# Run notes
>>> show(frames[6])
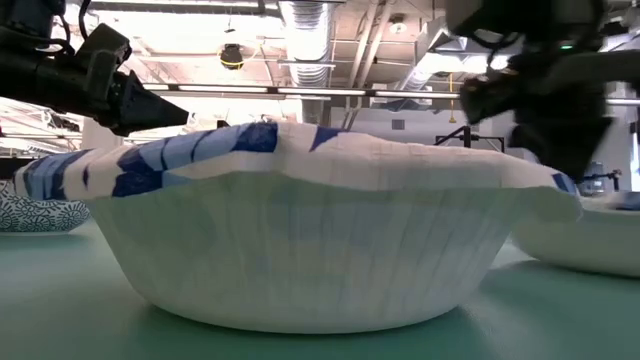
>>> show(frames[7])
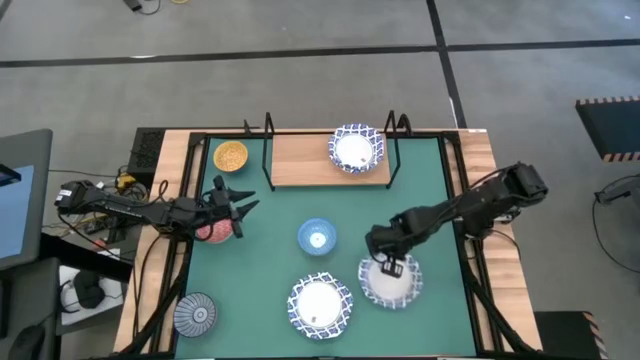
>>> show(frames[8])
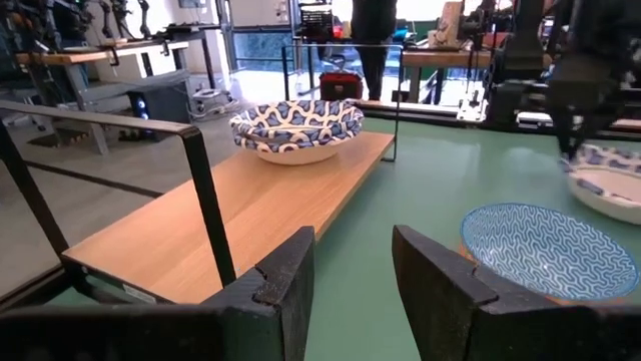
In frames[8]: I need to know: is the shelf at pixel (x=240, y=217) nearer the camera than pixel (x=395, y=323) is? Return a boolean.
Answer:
False
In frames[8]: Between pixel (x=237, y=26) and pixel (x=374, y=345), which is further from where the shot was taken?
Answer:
Pixel (x=237, y=26).
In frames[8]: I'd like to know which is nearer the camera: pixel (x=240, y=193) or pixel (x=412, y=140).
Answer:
Pixel (x=240, y=193).
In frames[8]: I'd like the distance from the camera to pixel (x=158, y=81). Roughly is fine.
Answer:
309 cm.
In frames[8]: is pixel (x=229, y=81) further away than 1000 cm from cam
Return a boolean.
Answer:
False
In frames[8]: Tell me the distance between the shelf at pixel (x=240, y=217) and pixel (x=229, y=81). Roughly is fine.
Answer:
483 cm.
